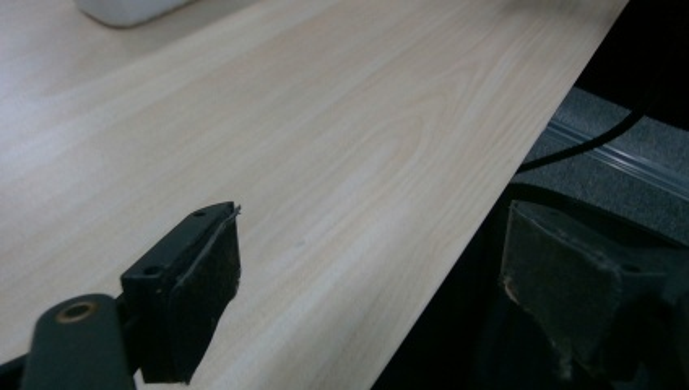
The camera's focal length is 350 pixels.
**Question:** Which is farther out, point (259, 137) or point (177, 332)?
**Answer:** point (259, 137)

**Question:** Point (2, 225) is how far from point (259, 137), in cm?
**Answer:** approximately 12.1 centimetres

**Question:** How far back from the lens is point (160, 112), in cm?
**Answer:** approximately 20.4 centimetres

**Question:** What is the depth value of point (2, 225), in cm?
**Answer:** approximately 15.6 centimetres

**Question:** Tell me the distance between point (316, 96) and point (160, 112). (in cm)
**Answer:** approximately 9.2 centimetres

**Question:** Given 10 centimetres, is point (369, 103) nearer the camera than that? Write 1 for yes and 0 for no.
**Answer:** 0

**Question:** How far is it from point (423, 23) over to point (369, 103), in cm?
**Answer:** approximately 11.6 centimetres

